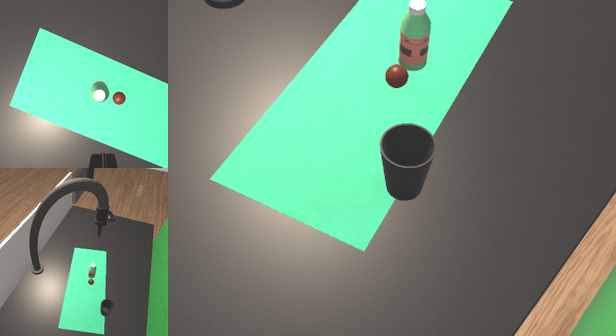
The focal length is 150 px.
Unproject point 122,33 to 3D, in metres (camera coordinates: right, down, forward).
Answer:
(0.132, -0.170, 0.497)

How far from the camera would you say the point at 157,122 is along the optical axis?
509 mm

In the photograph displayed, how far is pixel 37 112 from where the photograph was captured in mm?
551

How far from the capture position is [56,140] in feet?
1.814

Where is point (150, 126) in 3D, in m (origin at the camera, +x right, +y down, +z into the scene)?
(0.236, 0.151, 0.513)

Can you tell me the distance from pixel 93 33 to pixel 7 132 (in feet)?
1.482

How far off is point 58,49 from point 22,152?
1.257ft

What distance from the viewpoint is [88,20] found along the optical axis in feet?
1.661

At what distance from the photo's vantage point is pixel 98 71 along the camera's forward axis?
1.694 ft

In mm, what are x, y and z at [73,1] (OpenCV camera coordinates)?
(-32, -271, 507)

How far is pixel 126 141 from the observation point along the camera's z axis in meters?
0.526

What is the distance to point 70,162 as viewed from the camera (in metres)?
0.555

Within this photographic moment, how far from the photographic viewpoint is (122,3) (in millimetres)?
489

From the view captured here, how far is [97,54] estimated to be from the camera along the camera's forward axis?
1.680 feet

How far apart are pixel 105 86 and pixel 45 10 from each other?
324 mm
